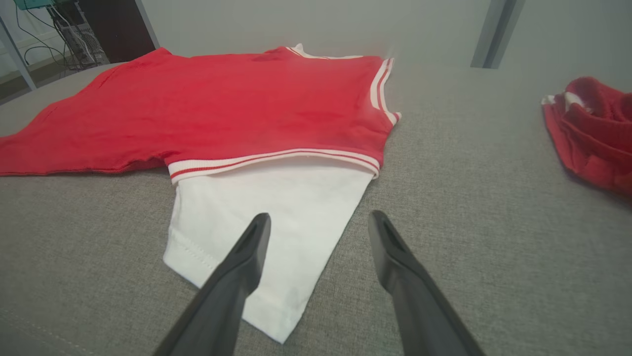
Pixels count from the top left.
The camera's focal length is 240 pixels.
I need the actual distance from pixel column 464, row 135 to pixel column 490, row 325, not the on-screen one.
A. 46.9 cm
B. 27.1 cm
C. 9.0 cm
D. 15.6 cm
Answer: D
Between pixel column 490, row 325 and pixel column 464, row 135, what's closest to the camera?
A. pixel column 490, row 325
B. pixel column 464, row 135
Answer: A
If you stretched a string from pixel column 516, row 285 straight to pixel column 413, row 303, how long would it be?
A. 10.7 cm
B. 2.3 cm
C. 23.0 cm
D. 5.0 cm
Answer: A
Quick one: depth of pixel column 516, row 285?
A. 30.5 cm
B. 20.0 cm
C. 8.6 cm
D. 13.1 cm
Answer: D
what is distance of pixel column 206, row 133 to the camera
A. 23.4 cm
B. 3.7 cm
C. 6.8 cm
D. 12.6 cm
Answer: A
What's the camera-distance offset of pixel column 341, row 81 beyond pixel column 413, row 303?
A. 46.4 cm
B. 5.2 cm
C. 10.8 cm
D. 22.4 cm
Answer: D
